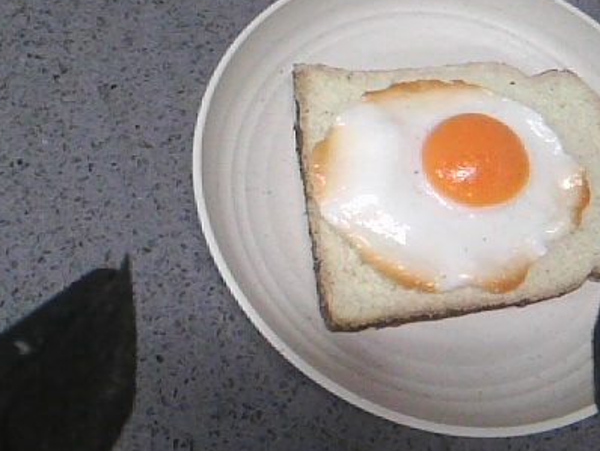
**Question:** open gripper how much for the egg @ column 450, row 184? A rough figure will do. Answer in a sentence.
**Answer:** The estimated width of the egg @ column 450, row 184 is 4 inches.

**Question:** How much distance lies between the plate @ column 501, row 373 and the egg @ column 450, row 184, point to point? A rough figure will do. Answer in a sentence.
**Answer:** The plate @ column 501, row 373 and the egg @ column 450, row 184 sit about 3 inches from each other.

